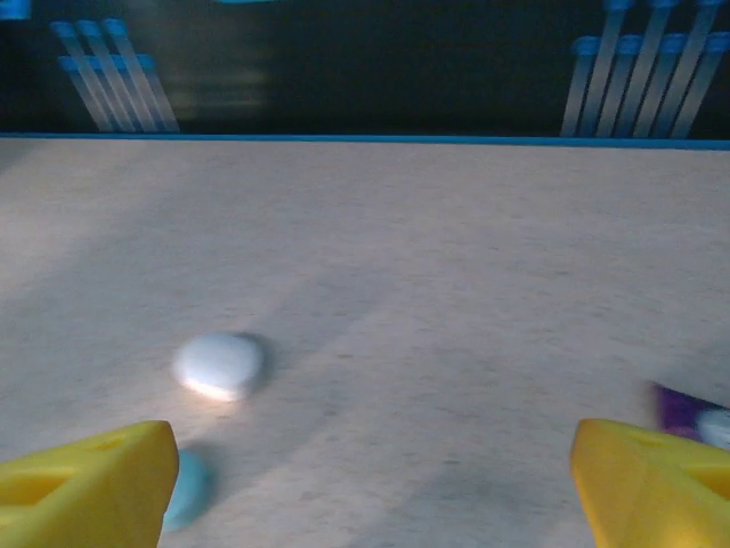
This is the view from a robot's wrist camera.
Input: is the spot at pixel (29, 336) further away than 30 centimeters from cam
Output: yes
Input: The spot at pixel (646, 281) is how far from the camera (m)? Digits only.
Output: 0.34
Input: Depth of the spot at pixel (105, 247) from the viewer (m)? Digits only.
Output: 0.44
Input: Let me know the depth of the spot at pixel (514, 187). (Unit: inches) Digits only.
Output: 17
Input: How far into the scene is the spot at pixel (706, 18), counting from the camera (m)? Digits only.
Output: 0.39
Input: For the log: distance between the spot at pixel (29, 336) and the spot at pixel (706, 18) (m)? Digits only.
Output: 0.65
